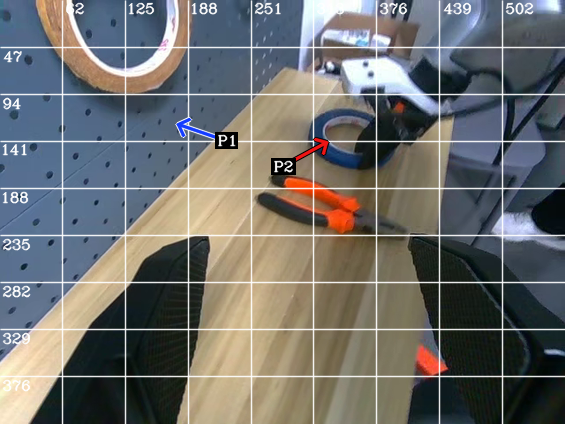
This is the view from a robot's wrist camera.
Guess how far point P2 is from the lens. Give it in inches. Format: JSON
{"result_in": 17.1}
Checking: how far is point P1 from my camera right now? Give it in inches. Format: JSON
{"result_in": 14.3}
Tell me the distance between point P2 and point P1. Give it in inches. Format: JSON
{"result_in": 7.0}
